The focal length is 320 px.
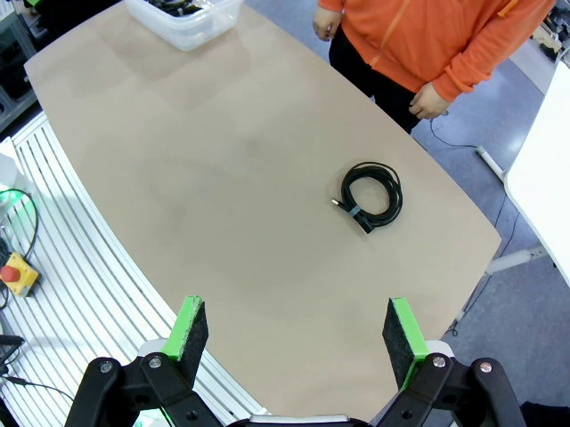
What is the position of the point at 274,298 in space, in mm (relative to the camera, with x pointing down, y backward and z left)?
(131, -528, 20)

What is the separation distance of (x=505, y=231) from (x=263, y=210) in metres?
1.800

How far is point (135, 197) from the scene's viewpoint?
54.9 cm

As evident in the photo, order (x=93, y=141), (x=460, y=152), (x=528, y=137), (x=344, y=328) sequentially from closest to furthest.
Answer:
(x=344, y=328)
(x=93, y=141)
(x=528, y=137)
(x=460, y=152)

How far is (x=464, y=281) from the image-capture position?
584mm

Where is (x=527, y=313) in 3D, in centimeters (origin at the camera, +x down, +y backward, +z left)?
(58.0, -153.7, -148.7)

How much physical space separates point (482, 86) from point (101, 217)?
271.0cm

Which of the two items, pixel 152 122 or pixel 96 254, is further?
pixel 96 254

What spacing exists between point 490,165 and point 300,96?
1748mm

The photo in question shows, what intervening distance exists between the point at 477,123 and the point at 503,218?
0.721 meters

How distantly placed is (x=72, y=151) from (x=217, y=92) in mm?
337

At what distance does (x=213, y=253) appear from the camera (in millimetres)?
538

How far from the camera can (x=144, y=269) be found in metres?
0.512

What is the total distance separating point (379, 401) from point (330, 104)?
0.605m

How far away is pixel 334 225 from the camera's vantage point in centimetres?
58.2

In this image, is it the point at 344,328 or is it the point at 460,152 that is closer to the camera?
the point at 344,328

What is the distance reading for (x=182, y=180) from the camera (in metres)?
0.571

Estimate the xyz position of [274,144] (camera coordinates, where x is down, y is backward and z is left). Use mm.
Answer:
(-147, -619, 23)

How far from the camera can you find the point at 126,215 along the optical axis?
1.758 ft

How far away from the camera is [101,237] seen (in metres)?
0.652

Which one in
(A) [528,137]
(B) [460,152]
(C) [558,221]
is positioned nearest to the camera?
(C) [558,221]

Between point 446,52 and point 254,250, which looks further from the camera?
point 446,52

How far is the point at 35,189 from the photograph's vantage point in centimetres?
66.2
